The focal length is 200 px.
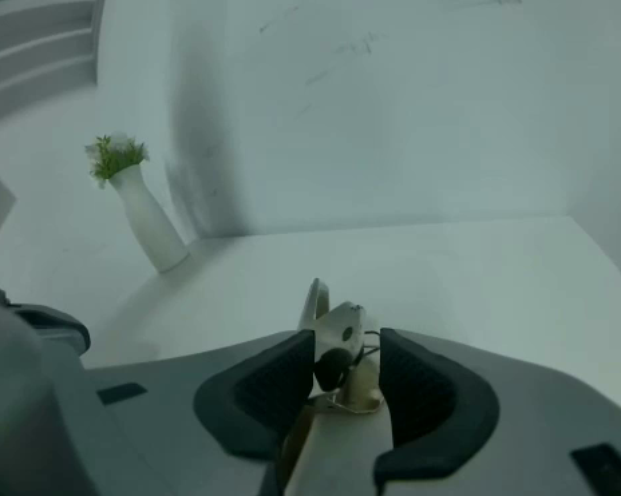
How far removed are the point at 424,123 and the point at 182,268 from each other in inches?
20.27

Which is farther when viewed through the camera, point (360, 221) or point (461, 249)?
point (360, 221)

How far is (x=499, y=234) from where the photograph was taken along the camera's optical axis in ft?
0.523

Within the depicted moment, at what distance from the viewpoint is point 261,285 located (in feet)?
0.890

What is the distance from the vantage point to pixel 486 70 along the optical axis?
10.6 centimetres

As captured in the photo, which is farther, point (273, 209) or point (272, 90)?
point (273, 209)

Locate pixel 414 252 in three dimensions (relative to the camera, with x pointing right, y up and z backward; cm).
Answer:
(11.3, -0.6, -20.3)

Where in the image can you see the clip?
(341,353)

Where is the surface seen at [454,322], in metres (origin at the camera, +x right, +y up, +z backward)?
(0.104, -0.059, -0.123)

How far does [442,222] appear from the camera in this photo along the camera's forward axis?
21.9cm

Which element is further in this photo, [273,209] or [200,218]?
[200,218]

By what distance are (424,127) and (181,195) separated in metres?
0.596

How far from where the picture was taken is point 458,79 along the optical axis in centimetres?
12.8

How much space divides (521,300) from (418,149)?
0.607ft

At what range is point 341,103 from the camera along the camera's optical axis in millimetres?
206

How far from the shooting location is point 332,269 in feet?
0.781

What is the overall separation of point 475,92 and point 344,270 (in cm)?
24.3

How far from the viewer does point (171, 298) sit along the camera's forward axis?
13.27 inches
